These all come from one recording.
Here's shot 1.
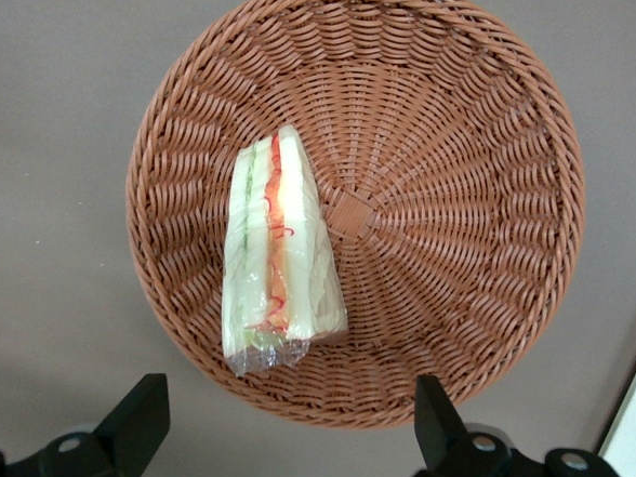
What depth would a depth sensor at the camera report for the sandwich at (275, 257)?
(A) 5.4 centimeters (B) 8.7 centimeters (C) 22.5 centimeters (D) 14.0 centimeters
C
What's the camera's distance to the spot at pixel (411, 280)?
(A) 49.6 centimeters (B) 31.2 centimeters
B
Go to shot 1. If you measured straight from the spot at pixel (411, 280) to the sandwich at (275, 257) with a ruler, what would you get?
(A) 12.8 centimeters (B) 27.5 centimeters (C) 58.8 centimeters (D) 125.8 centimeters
A
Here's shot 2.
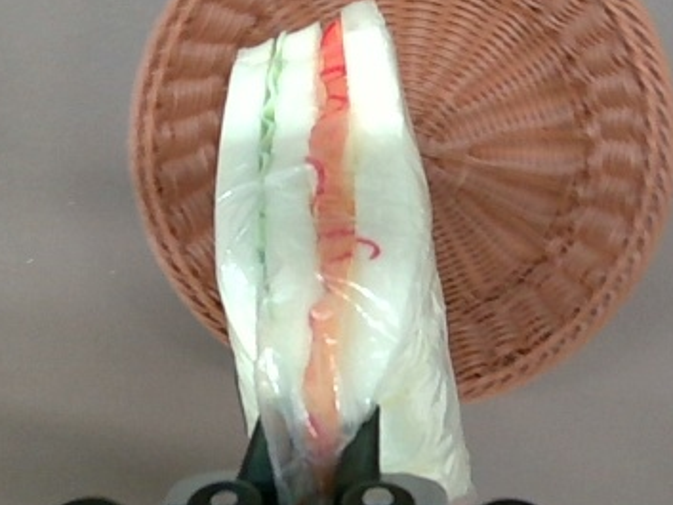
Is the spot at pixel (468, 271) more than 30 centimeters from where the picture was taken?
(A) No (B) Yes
B
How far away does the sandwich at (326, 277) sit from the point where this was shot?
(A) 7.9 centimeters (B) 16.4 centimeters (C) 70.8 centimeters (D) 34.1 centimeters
B
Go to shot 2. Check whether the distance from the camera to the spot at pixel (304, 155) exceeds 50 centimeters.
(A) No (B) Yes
A
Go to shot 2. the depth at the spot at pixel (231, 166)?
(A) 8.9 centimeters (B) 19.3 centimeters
B
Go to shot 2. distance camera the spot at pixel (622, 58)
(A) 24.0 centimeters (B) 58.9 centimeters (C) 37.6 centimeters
C
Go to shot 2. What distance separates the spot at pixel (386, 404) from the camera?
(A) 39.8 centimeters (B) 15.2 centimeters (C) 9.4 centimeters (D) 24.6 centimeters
B
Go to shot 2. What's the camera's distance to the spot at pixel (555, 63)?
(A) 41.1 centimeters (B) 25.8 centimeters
A
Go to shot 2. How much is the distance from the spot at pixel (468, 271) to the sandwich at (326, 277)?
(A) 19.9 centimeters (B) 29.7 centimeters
B
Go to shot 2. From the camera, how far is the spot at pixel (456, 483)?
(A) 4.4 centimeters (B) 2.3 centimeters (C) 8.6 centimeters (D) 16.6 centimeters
D
